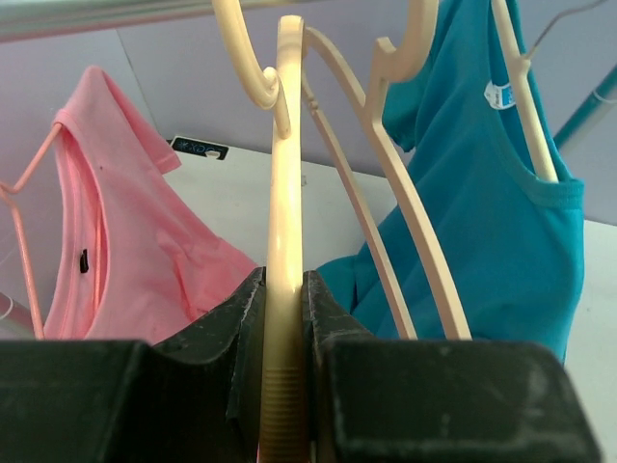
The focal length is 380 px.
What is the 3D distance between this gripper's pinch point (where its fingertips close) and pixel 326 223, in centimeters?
51.7

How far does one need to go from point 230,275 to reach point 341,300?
0.577 ft

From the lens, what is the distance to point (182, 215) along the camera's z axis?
1.710 ft

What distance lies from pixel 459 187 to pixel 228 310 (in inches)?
10.69

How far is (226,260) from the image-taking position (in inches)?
23.89

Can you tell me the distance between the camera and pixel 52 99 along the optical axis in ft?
1.570

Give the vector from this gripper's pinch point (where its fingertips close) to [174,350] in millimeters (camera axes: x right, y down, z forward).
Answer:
(-19, 5, -78)

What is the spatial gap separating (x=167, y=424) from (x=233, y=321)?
5.2cm

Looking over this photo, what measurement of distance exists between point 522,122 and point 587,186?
1.664 feet

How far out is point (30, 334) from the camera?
0.345 metres

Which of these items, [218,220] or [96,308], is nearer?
[96,308]

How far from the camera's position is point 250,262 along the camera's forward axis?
1.990 feet

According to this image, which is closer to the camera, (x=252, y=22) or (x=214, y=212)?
(x=252, y=22)

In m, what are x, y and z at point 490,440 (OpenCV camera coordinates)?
(0.015, 0.016, 0.029)

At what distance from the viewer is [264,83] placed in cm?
10.9

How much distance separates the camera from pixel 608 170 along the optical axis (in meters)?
0.588

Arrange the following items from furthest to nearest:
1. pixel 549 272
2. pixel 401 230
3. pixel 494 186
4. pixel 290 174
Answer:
pixel 401 230 → pixel 494 186 → pixel 549 272 → pixel 290 174

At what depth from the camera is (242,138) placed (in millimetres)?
725

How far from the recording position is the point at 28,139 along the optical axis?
45.4 cm

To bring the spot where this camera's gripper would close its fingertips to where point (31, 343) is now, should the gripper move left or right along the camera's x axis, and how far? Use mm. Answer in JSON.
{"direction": "left", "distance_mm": 20}

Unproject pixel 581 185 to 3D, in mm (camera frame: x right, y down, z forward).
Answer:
(148, -26, 197)

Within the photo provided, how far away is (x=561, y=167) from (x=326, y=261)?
43.0 centimetres

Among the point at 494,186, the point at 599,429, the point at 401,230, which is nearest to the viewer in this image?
the point at 494,186

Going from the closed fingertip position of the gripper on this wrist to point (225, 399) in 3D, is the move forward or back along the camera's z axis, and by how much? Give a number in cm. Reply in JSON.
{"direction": "back", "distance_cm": 9.7}

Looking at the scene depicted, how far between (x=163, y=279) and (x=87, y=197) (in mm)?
186

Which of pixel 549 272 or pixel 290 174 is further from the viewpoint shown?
pixel 549 272

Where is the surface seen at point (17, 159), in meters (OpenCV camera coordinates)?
(-0.338, -0.090, 0.446)
